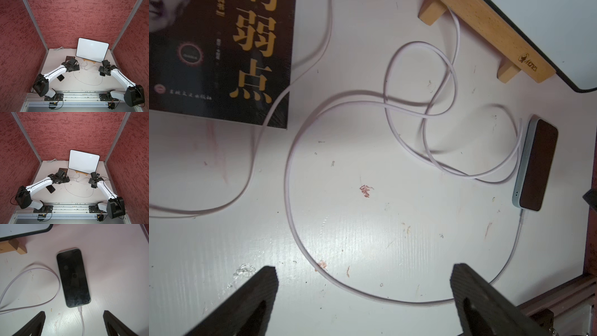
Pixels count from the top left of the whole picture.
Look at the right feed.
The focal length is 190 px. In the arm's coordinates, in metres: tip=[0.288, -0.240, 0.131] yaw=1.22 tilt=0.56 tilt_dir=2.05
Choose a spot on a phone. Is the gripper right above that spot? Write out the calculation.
Phone: pixel (537, 166)
Spot straight below the gripper: (322, 209)
Error right in the image ≈ 0.371 m
Error up in the image ≈ 0.034 m
Image right, in the arm's axes = (cos(yaw), sin(yaw)) = (cos(1.22), sin(1.22)) = (0.344, 0.939)
Image up, in the arm's axes = (-sin(yaw), cos(yaw)) = (-0.939, 0.344)
Move = error right × image right + error up × image up = 0.371 × (0.344, 0.939) + 0.034 × (-0.939, 0.344) = (0.096, 0.360) m
Target = tip + move = (0.288, -0.240) + (0.096, 0.360) = (0.384, 0.120) m
Distance to move = √(0.096² + 0.360²) = 0.373 m
Lined up (within 0.02 m)? 0.373 ≥ 0.02, so no
